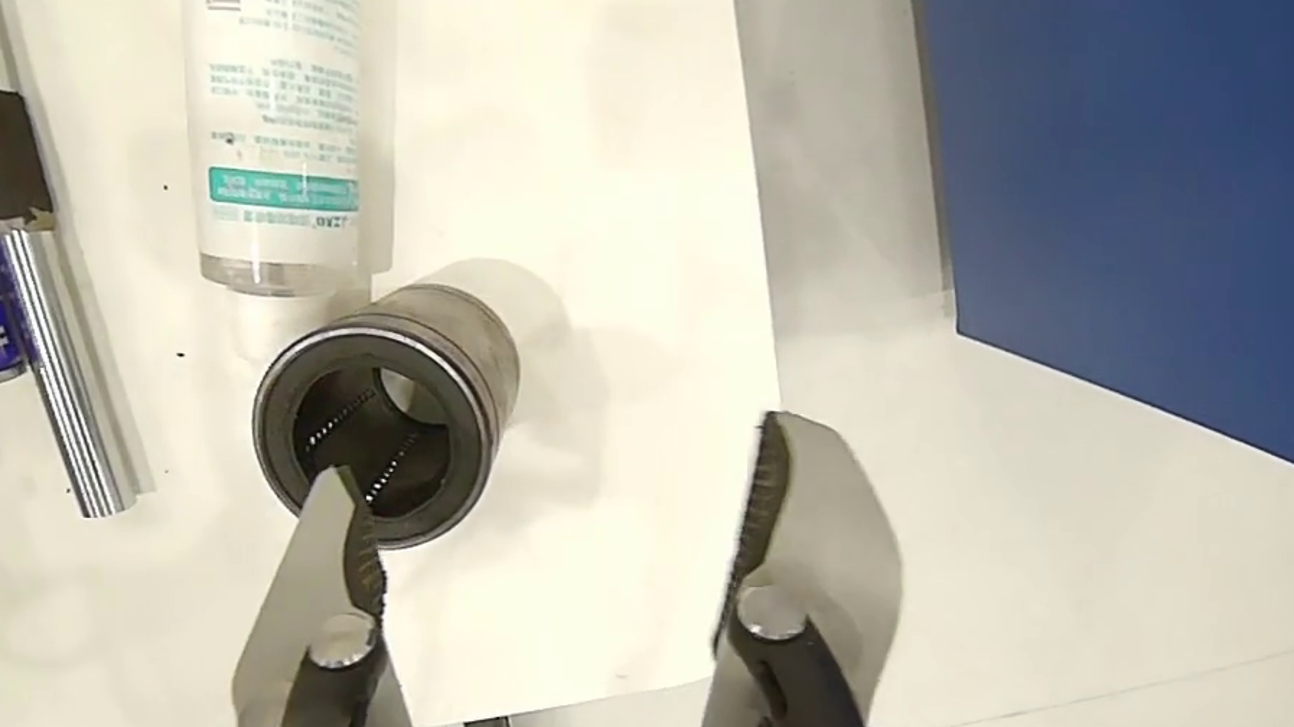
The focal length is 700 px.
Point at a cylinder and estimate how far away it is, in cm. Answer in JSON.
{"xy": [440, 378], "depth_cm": 14.9}
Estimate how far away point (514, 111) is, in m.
0.190
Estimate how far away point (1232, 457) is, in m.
0.909
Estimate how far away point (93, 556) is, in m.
0.238
